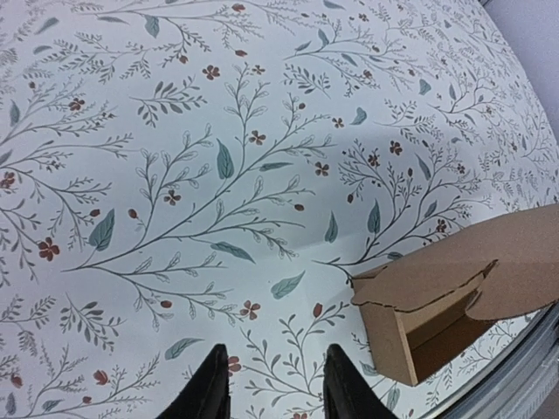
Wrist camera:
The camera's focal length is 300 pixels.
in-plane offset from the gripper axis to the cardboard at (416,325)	right: 13.1 centimeters, then down: 11.9 centimeters
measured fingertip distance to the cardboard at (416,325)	21.1 centimeters
